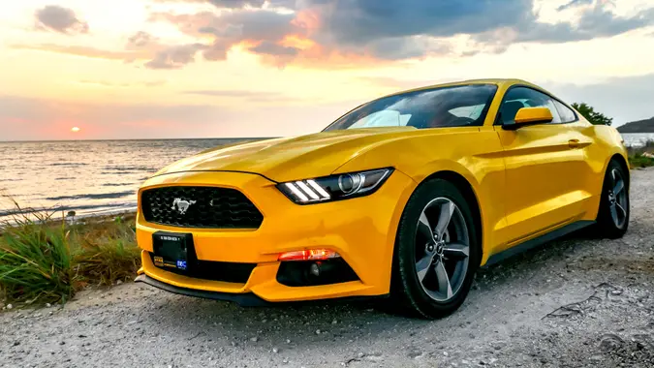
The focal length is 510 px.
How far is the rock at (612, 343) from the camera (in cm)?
248.6
